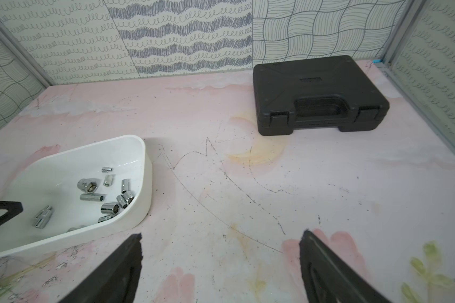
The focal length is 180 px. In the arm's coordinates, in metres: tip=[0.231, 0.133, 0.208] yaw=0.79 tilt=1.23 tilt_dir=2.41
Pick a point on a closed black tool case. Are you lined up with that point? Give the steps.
Closed black tool case: pixel (317, 94)
Where the gripper would land if it went straight down: (240, 291)
Gap right in the picture ≈ 0.181 m
Gap up in the picture ≈ 0.285 m
Picture right, in the arm's axes = (cos(yaw), sin(yaw)) = (cos(0.79), sin(0.79)) = (0.704, 0.710)
Picture up, in the arm's axes = (-sin(yaw), cos(yaw)) = (-0.710, 0.704)
Move = gap right × picture right + gap up × picture up = 0.181 × (0.704, 0.710) + 0.285 × (-0.710, 0.704) = (-0.075, 0.329) m
Target = tip + move = (0.231, 0.133) + (-0.075, 0.329) = (0.156, 0.462) m
Distance to move = √((-0.075)² + 0.329²) = 0.337 m
Lined up (within 0.02 m)? 0.337 ≥ 0.02, so no
